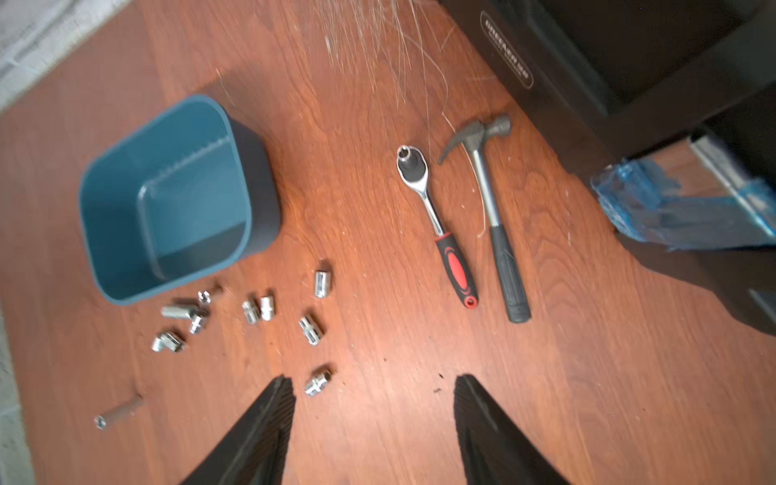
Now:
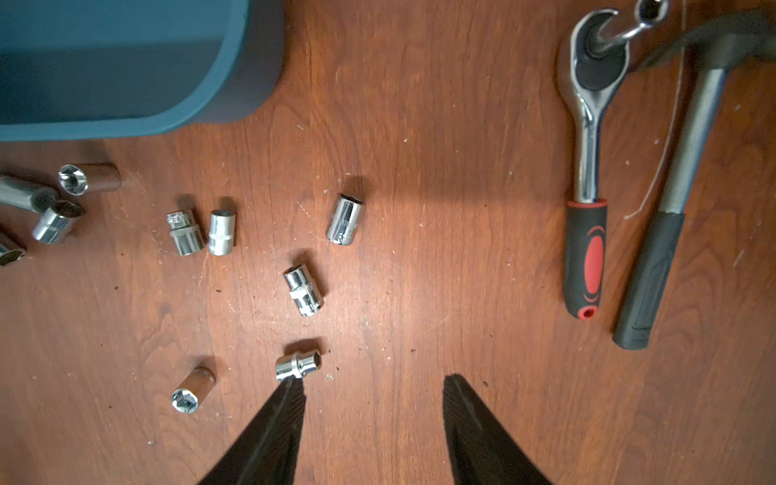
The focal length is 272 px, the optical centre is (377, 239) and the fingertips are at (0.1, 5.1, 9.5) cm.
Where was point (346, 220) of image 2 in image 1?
[321, 282]
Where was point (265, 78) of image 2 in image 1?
[273, 225]
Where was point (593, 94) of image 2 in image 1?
[417, 183]
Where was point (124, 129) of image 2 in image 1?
[218, 267]
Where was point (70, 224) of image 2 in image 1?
[204, 322]
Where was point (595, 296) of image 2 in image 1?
[467, 290]
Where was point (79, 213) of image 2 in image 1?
[207, 315]
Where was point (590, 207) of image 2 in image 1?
[440, 238]
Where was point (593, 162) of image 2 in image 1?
[434, 214]
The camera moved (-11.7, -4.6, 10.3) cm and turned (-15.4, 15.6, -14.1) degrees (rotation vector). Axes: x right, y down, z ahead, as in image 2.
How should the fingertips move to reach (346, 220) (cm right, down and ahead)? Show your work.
In image 1: (321, 282)
Lens distortion: small
Corrected for the turn = (321, 282) rotated by (15.4, -15.6, 14.1) degrees = (237, 183)
Parallax in x = 237 - 346 = -109 px
Pixels from centre = 237 - 377 = -140 px
Depth = (focal length × move right - pixels from centre × move ahead) / parallax = (272 × (-11.7) - (-140) × 10.3) / (-109) = (-3182.4 - (-1442)) / (-109) = -1740.4 / (-109) = 16.0 cm
Right of the camera = (x - centre x) × depth / focal length = (346 - 377) × 16.0 / 272 = -1.8 cm
Down from the camera = (y - centre y) × depth / focal length = (220 - 239) × 16.0 / 272 = -1.1 cm
From the fingertips = (right, down, depth) - fingertips = (-1.8, -1.1, 16.0) - (0.1, 5.1, 9.5) = (-1.9, -6.2, 6.5) cm
Would closing now pinch that exact spot? no
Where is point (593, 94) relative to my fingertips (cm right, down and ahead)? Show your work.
In image 1: (417, 183)
Lens distortion: small
Corrected for the turn = (417, 183) rotated by (15.4, -15.6, 14.1) degrees = (366, 105)
Parallax in x = 366 - 593 = -227 px
Pixels from centre = 366 - 377 = -11 px
Depth = (focal length × move right - pixels from centre × move ahead) / parallax = (272 × (-11.7) - (-11) × 10.3) / (-227) = (-3182.4 - (-113.3)) / (-227) = -3069.1 / (-227) = 13.5 cm
Right of the camera ≈ 10.8 cm
Down from the camera ≈ -6.7 cm
From the fingertips = (right, down, depth) - fingertips = (10.8, -6.7, 13.5) - (0.1, 5.1, 9.5) = (10.7, -11.8, 4.0) cm
Would closing now pinch that exact spot? no
